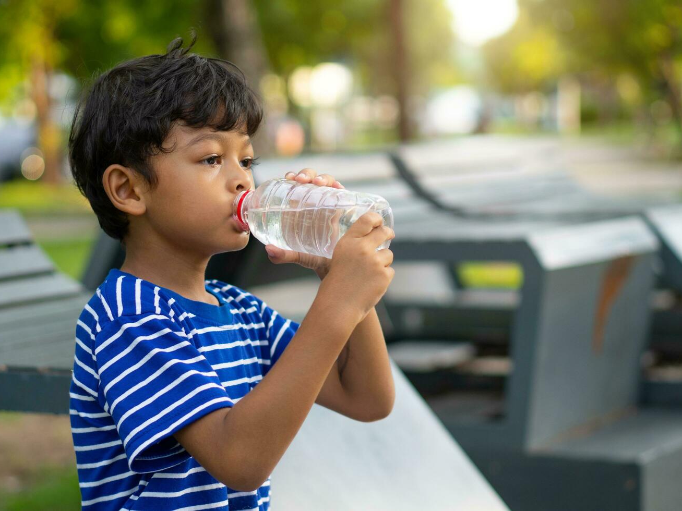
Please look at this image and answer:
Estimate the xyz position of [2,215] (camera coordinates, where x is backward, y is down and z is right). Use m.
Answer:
(-4.06, -0.16, -1.35)

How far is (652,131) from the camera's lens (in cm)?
3051

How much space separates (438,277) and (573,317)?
10.0 feet

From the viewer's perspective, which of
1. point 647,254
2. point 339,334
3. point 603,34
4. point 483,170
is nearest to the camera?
point 339,334

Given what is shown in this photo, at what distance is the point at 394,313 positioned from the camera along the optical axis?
624 centimetres

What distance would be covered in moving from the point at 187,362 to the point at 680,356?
4580 millimetres

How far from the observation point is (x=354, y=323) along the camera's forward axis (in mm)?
1627

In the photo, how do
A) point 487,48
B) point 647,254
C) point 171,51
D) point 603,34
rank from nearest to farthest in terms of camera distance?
point 171,51
point 647,254
point 603,34
point 487,48

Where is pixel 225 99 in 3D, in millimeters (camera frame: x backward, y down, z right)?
(-1787, -274, -203)

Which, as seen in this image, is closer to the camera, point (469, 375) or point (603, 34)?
point (469, 375)

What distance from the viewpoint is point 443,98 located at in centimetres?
7604

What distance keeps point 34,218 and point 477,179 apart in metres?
11.1

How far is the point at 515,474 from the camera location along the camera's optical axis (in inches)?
154

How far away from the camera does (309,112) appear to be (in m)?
38.6

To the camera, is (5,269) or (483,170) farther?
(483,170)

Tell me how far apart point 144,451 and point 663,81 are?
77.5 feet

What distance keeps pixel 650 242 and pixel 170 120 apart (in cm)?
322

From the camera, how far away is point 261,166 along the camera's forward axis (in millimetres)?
4227

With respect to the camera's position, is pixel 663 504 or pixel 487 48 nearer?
pixel 663 504

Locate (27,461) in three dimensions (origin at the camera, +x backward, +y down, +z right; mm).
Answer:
(-4775, 968, -1471)

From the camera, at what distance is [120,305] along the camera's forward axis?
66.6 inches

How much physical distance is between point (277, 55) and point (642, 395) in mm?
22575

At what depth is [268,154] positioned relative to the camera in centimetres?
1130
